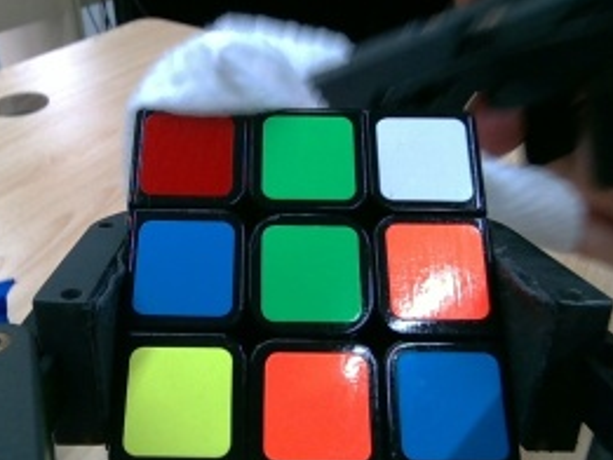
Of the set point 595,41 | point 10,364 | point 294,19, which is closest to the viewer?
point 10,364

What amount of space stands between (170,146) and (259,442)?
53mm

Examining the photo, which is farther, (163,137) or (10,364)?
(163,137)

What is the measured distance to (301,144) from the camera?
9.3cm

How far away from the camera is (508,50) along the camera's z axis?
0.378ft

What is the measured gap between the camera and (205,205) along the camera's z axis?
3.50 inches

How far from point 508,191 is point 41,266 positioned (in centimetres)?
23.1

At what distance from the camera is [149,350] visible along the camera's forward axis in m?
0.08

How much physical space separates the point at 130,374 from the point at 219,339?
1.5 centimetres

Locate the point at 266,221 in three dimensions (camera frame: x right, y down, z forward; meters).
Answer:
(-0.007, -0.001, 0.090)

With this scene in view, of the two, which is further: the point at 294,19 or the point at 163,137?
the point at 294,19

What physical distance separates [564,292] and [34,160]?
1.178 feet

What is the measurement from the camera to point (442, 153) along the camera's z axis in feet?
0.32

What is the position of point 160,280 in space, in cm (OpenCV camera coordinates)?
(-2.5, 0.9, 8.4)

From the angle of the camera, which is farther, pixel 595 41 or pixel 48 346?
pixel 595 41

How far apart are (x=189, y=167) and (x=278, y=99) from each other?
21 millimetres

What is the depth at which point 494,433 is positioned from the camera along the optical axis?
8.2 centimetres

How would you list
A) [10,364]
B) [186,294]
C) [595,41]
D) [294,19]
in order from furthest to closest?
[294,19], [595,41], [186,294], [10,364]

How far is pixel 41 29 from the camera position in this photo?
5.499ft

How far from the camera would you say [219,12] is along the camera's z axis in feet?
3.93

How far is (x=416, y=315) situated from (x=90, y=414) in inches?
2.13

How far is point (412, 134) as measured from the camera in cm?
9.6

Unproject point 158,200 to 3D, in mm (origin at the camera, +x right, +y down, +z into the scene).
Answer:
(-26, -5, 88)
